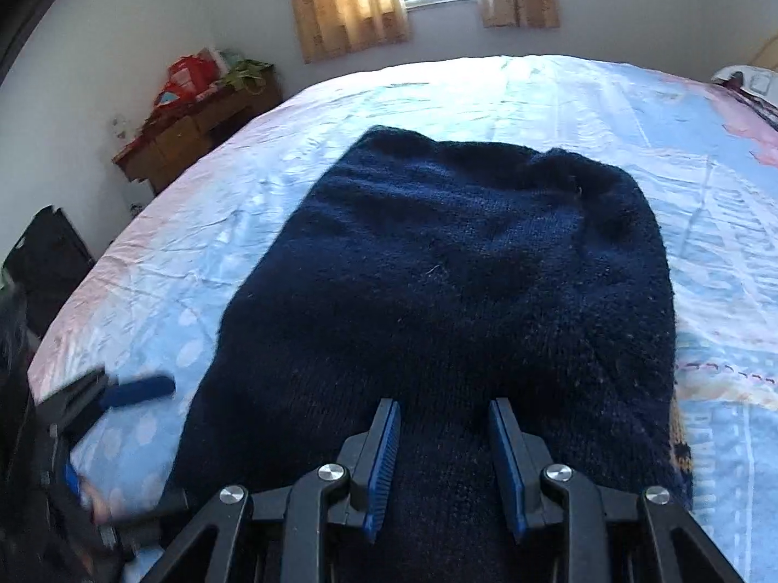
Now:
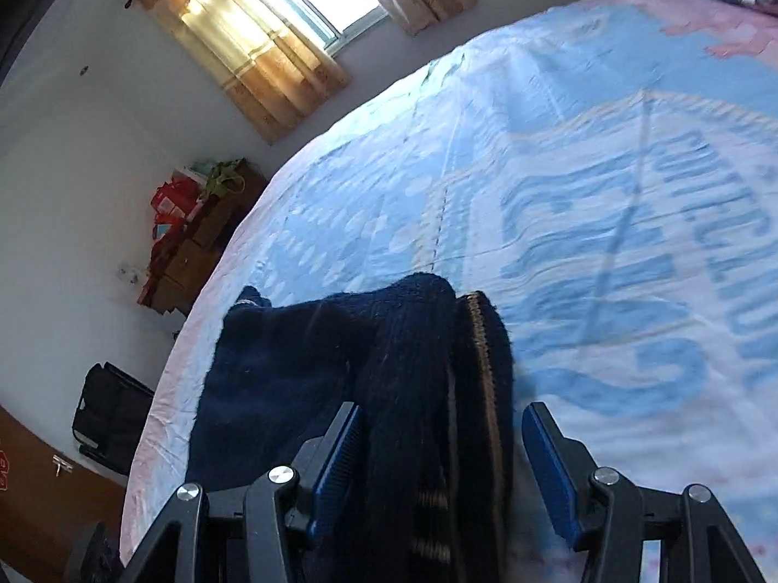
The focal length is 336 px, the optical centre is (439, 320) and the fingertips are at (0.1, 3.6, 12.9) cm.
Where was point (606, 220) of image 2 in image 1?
[685, 207]
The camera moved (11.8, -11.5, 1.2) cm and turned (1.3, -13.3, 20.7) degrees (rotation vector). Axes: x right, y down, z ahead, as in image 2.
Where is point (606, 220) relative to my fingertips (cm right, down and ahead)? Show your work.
In image 1: (685, 207)
Lens distortion: too large to triangulate
Depth ≈ 16.0 cm
Right of the camera ≈ 9.0 cm
Down from the camera ≈ -5.4 cm
From the fingertips = (right, down, depth) − fingertips = (9.0, -5.4, 16.0) − (0.1, 3.6, 12.9) = (8.9, -9.0, 3.1) cm
Would the fingertips close on that exact spot? no
